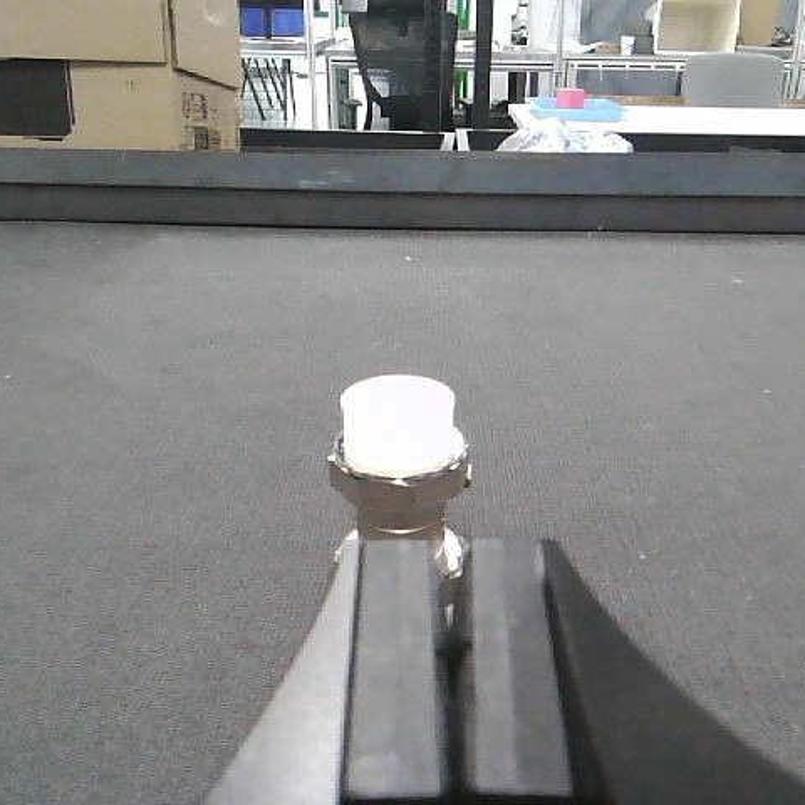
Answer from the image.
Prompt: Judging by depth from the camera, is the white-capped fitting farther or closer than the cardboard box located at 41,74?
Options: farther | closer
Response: closer

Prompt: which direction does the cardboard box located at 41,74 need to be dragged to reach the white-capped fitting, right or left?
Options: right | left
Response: right

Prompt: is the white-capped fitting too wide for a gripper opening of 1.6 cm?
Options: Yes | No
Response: Yes

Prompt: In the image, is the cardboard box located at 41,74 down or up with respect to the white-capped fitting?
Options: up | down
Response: up

